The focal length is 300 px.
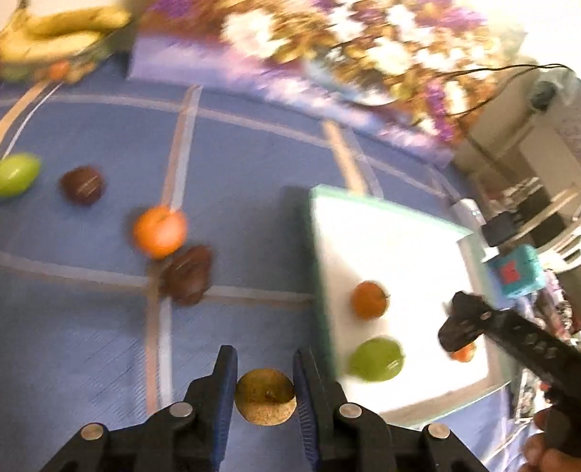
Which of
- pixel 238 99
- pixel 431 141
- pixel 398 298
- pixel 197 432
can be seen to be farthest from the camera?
pixel 431 141

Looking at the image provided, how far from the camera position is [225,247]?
0.243 metres

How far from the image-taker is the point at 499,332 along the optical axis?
0.443 feet

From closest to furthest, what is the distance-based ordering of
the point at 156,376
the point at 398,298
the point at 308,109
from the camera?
the point at 156,376, the point at 398,298, the point at 308,109

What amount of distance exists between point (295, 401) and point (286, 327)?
4.90 inches

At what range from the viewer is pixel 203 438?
0.058 meters

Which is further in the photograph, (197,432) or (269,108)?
(269,108)

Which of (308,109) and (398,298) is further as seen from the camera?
(308,109)

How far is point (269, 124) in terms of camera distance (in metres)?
0.365

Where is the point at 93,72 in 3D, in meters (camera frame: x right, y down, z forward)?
(-0.268, -0.249, 0.304)

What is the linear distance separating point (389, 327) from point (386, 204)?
138 mm

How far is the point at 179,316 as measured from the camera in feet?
0.645

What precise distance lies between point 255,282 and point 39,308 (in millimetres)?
175

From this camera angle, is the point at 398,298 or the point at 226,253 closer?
the point at 226,253

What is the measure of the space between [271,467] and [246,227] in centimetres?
20.1

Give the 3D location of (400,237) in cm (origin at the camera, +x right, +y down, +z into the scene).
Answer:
(13.9, 0.0, 35.3)

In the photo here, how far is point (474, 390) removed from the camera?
284mm

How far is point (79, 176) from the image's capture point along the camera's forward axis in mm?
193

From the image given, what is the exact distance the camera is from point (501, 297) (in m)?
0.428

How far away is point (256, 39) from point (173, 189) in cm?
24.6

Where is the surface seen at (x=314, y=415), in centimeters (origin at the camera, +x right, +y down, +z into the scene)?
(0.7, 4.7, 6.8)

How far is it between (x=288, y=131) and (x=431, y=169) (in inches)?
12.66

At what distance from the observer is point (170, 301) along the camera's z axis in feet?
0.653
